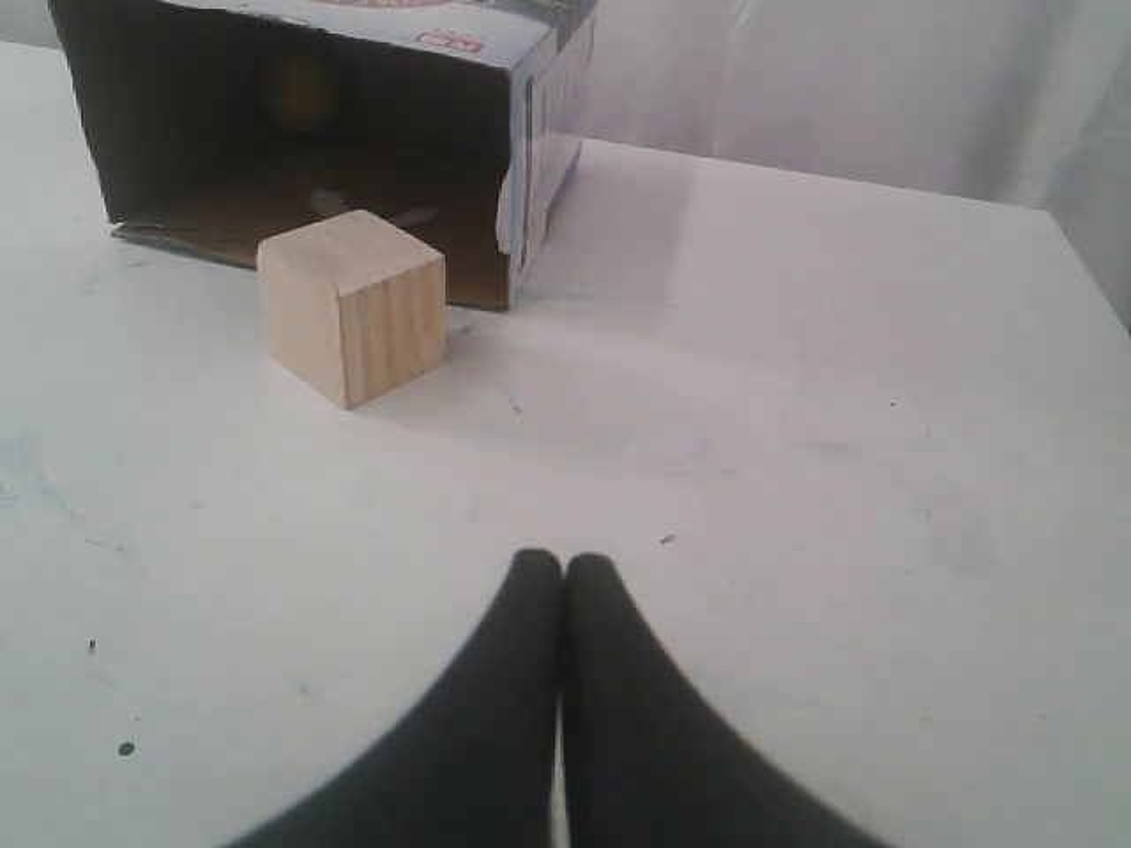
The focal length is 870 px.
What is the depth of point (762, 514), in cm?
36.4
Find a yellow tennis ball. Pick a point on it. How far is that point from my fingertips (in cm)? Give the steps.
Where the fingertips would meet: at (559, 619), depth: about 12.0 cm
Yellow tennis ball: at (301, 89), depth: about 62.2 cm
Ahead = object depth - fingertip depth = 62.2 - 12.0 = 50.2 cm
Right of the fingertips: about -18.5 cm
Down from the fingertips: about -24.4 cm
Straight-line distance = sqrt(ahead^2 + right^2 + down^2) = sqrt(50.2^2 + (-18.5)^2 + (-24.4)^2) = 58.8 cm
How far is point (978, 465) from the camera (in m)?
0.41
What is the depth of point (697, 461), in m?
0.39
